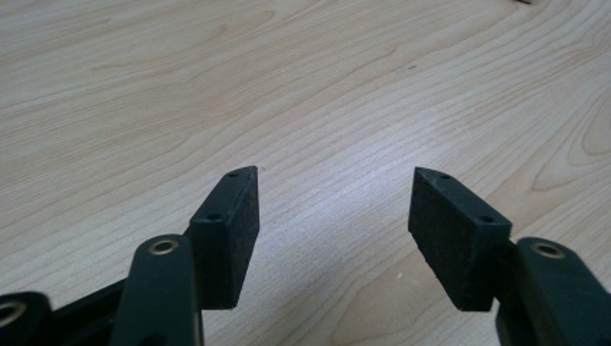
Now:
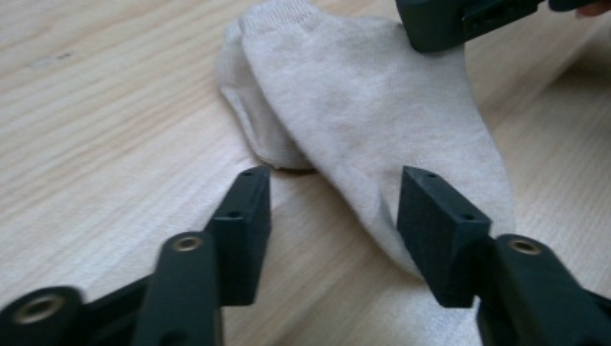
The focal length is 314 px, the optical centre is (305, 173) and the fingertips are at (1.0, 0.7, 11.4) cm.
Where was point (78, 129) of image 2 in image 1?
[439, 109]
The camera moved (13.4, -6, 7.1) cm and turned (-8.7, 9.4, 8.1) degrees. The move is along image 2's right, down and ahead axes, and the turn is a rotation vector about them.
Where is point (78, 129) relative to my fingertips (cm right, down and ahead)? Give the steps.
In image 1: (439, 109)
Lens distortion: small
With the camera's turn undone = (439, 109) rotated by (8.7, -9.4, -8.1) degrees = (373, 47)
Shift in x = 373 - 78 = 295 px
Pixels from centre = 373 - 305 = 68 px
Depth = (focal length × move right - pixels from centre × move ahead) / shift = (314 × 13.4 - 68 × 7.1) / 295 = (4207.6 - 482.8) / 295 = 3724.8 / 295 = 12.6 cm
Right of the camera = (x - centre x) × depth / focal length = (78 - 305) × 12.6 / 314 = -9.1 cm
Down from the camera = (y - centre y) × depth / focal length = (129 - 173) × 12.6 / 314 = -1.8 cm
Offset = (right, down, depth) - fingertips = (-9.1, -1.8, 12.6) - (1.0, 0.7, 11.4) = (-10.1, -2.5, 1.2) cm
Would closing now pinch that exact spot? no
